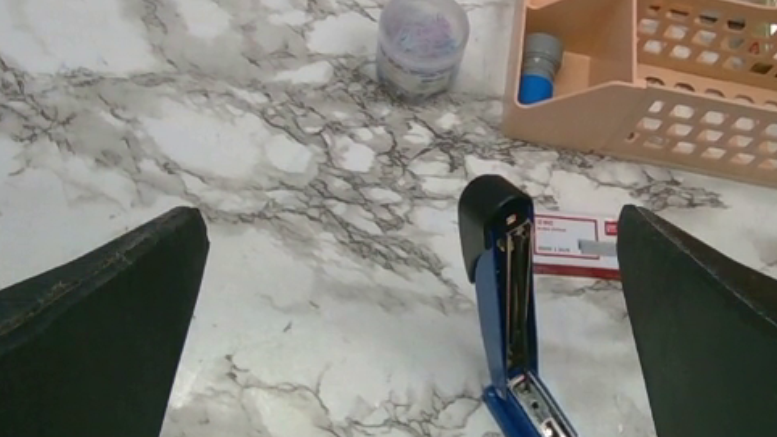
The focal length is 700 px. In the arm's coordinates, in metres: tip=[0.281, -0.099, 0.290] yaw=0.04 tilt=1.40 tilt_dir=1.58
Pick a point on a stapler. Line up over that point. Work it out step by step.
Stapler: pixel (495, 213)
Going straight down, the gripper lands at: (349, 415)
Offset right in the image ≈ 0.053 m
Offset up in the image ≈ 0.063 m
Image right, in the arm's axes = (cos(yaw), sin(yaw)) = (cos(0.04), sin(0.04)) = (0.999, 0.040)
Image up, in the arm's axes = (-sin(yaw), cos(yaw)) = (-0.040, 0.999)
Move = offset right × image right + offset up × image up = 0.053 × (0.999, 0.040) + 0.063 × (-0.040, 0.999) = (0.050, 0.065) m
New position = tip + move = (0.281, -0.099) + (0.050, 0.065) = (0.331, -0.034) m
Length of the move = √(0.050² + 0.065²) = 0.082 m
Lined up before the move (within 0.02 m)? 0.082 ≥ 0.02, so no
